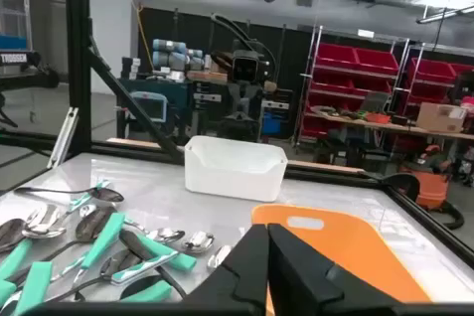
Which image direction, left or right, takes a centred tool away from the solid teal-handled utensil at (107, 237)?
right
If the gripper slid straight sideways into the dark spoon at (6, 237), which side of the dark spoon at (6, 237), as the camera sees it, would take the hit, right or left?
right
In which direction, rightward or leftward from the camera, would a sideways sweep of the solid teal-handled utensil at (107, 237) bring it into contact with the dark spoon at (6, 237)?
leftward
